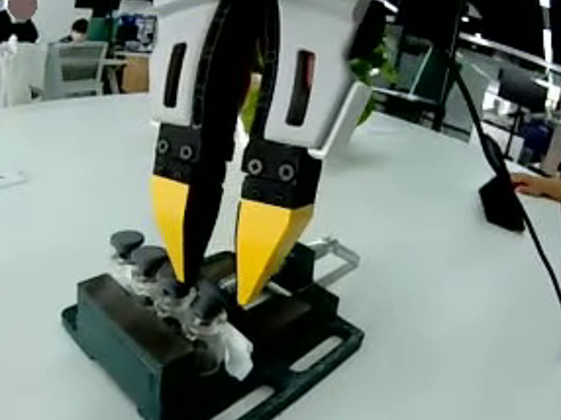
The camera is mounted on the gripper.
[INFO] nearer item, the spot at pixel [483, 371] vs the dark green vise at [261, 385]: the dark green vise at [261, 385]
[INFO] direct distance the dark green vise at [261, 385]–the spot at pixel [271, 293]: 6.4 cm
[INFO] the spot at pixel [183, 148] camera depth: 15.8 cm
